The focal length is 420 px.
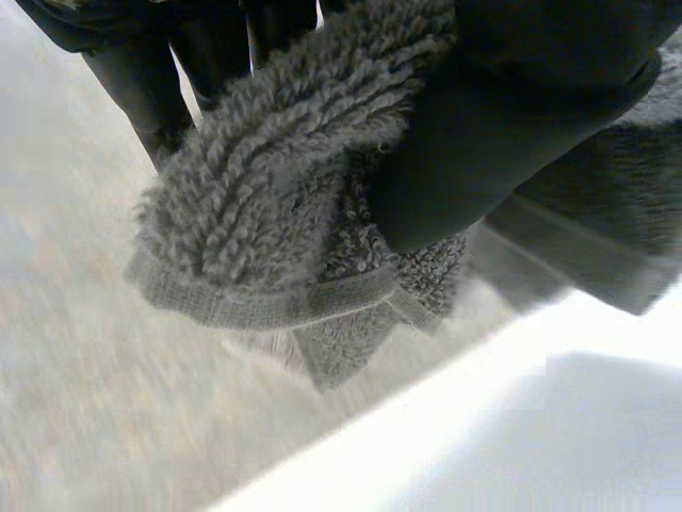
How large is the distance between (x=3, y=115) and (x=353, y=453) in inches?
27.41

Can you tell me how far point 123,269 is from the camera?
618 millimetres

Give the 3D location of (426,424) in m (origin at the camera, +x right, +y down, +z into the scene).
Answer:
(0.116, 0.225, 0.571)

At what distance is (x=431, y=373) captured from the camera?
2.430ft

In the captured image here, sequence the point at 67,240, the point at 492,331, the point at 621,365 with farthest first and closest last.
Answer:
1. the point at 492,331
2. the point at 67,240
3. the point at 621,365

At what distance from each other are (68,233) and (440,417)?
593mm

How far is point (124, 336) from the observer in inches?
24.11

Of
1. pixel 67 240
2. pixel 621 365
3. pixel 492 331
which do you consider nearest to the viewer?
pixel 621 365

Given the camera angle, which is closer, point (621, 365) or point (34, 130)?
point (621, 365)

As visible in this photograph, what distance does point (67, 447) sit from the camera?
58.2cm

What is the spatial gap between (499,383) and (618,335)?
17.2cm

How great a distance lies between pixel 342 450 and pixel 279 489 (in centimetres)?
10.2

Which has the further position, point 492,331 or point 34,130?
point 492,331

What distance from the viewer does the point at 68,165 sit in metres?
0.61

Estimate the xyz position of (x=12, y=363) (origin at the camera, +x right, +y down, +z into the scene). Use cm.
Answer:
(-45.5, 14.3, 57.2)

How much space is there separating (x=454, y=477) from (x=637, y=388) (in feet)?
0.71

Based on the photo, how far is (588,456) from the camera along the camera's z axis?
0.38m

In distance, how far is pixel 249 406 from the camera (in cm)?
65.5

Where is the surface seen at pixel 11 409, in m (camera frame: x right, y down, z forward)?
(-0.453, 0.205, 0.568)

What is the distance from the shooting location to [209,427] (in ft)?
2.09

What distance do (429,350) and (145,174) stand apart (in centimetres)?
55.7

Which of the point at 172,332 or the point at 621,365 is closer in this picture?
the point at 621,365

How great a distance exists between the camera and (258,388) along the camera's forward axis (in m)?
0.66
